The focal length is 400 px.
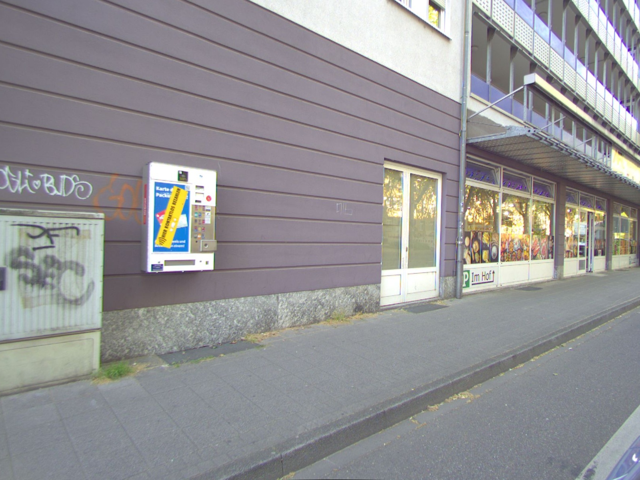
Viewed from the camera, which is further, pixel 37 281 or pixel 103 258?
pixel 103 258

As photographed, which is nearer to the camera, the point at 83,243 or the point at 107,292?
the point at 83,243

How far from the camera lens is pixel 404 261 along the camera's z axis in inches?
280

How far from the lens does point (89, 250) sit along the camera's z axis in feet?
11.4

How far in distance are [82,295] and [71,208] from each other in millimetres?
794

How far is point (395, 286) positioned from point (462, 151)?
10.4 ft

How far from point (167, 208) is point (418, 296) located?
4990 millimetres

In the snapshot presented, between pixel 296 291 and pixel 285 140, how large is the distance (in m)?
1.93

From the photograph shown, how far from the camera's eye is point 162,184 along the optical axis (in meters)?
3.93

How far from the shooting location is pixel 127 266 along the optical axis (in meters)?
3.97

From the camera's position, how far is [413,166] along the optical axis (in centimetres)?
721

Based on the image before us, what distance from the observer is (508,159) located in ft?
31.3

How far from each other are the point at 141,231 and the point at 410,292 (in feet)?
15.8

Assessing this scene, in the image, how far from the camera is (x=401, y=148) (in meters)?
6.74

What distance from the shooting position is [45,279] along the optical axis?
3.29 metres

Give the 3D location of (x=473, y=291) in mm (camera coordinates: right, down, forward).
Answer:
(3359, 1072, 8536)

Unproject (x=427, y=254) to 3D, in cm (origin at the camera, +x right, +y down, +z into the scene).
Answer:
(209, 26, 763)

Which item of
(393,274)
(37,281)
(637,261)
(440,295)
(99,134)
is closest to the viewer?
(37,281)

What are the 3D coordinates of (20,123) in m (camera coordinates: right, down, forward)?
(-2.50, -0.95, 3.43)

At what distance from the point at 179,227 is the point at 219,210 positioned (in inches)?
25.9

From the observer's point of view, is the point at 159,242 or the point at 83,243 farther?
the point at 159,242

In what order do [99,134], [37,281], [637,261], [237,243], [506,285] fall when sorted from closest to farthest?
1. [37,281]
2. [99,134]
3. [237,243]
4. [506,285]
5. [637,261]

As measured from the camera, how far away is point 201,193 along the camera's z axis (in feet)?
13.8
